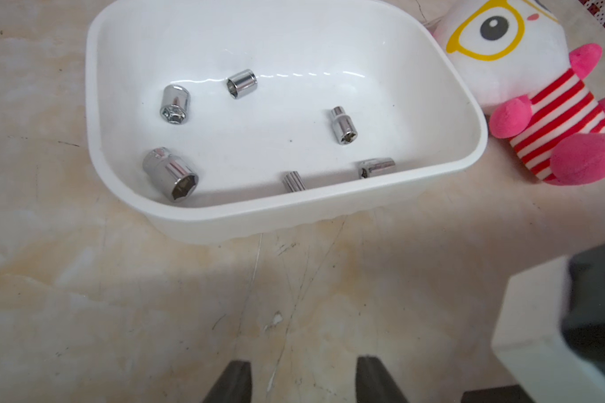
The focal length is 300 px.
Given the chrome socket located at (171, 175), is the plush doll left or right of it in the image? right
The gripper should line up with the chrome socket. Does that mean moving down or up in the image? up
Would the gripper's fingertips be short of the chrome socket after a 5.5 centimetres push forward? yep
